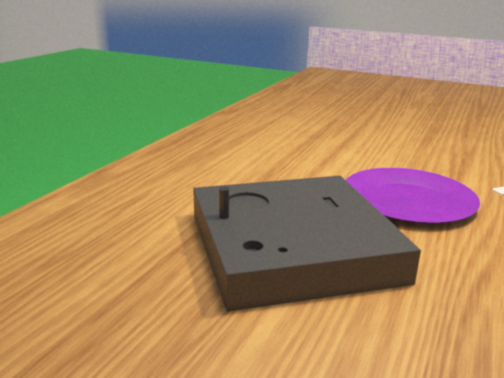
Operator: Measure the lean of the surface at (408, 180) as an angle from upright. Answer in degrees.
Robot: 70°
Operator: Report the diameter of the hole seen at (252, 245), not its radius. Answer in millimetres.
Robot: 22 millimetres
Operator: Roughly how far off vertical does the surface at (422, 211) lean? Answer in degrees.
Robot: 87°
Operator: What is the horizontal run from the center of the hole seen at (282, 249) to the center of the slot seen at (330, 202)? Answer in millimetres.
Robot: 132 millimetres
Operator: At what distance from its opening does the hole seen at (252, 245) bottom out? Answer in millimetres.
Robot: 10 millimetres
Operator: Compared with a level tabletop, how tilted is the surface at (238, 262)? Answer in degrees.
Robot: 0°
